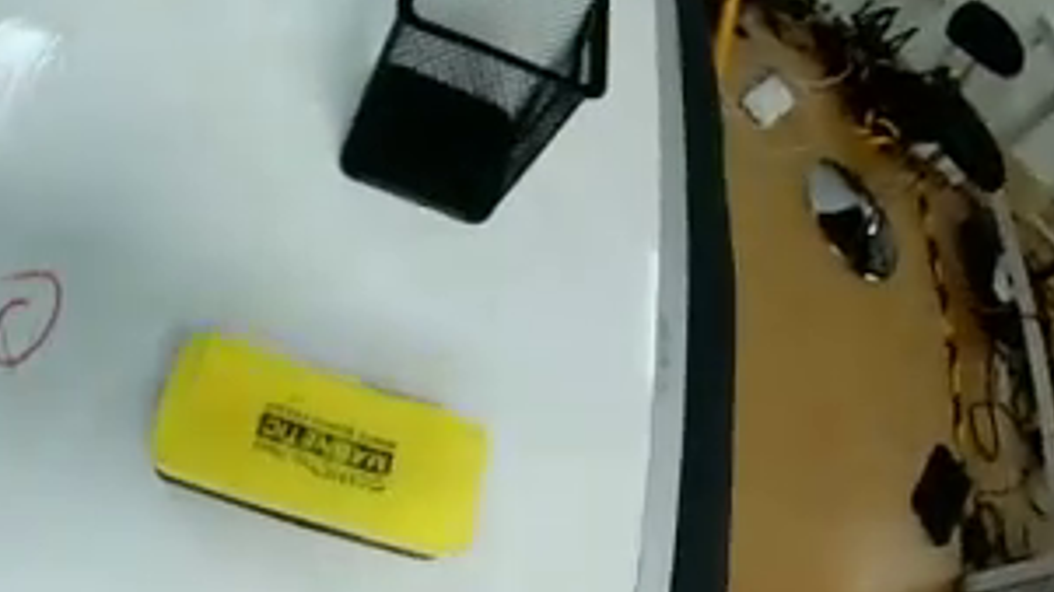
gripper aperture needed for the yellow eraser at 288,439? No need to be exact. I'd put it at 5 cm.
What's the physical length of the yellow eraser at 288,439? No need to be exact. Maybe 11 cm.
How far back from the lens is the yellow eraser at 288,439? No need to be exact. Roughly 23 cm from the viewpoint.
